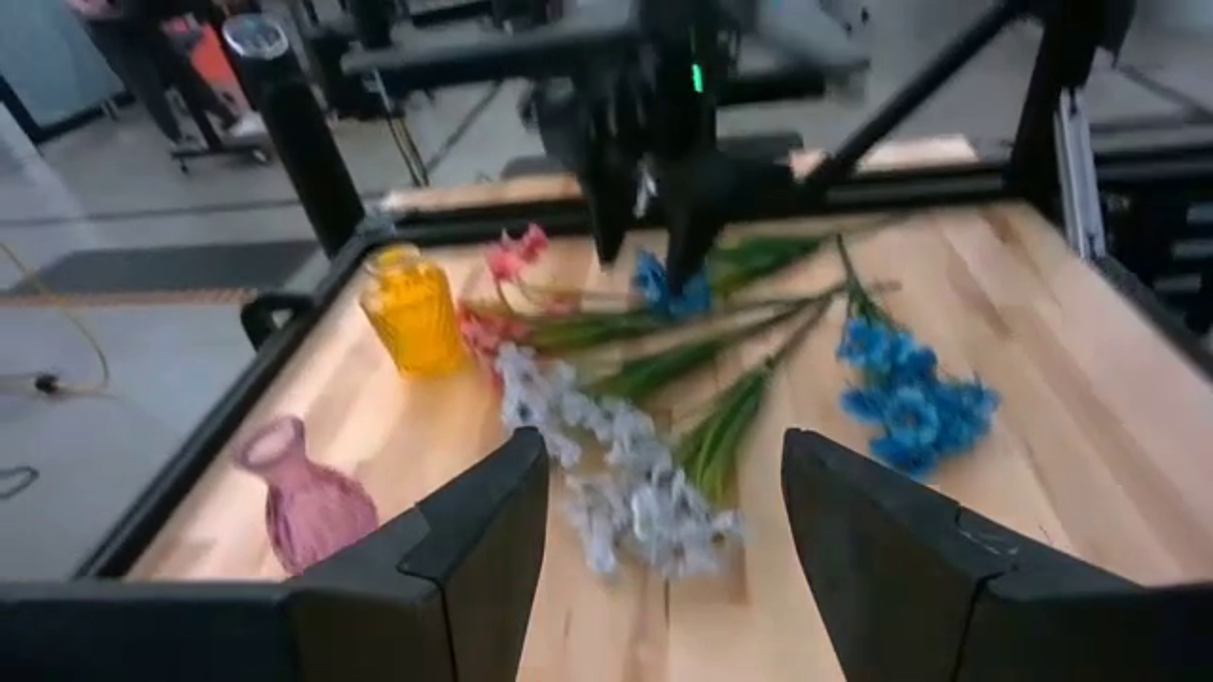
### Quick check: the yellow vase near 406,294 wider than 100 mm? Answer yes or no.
No

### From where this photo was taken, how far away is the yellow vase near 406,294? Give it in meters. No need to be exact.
0.49 m

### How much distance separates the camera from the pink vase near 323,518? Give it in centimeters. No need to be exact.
35 cm

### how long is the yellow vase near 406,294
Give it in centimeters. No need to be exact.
11 cm

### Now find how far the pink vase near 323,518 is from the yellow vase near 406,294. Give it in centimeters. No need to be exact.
20 cm

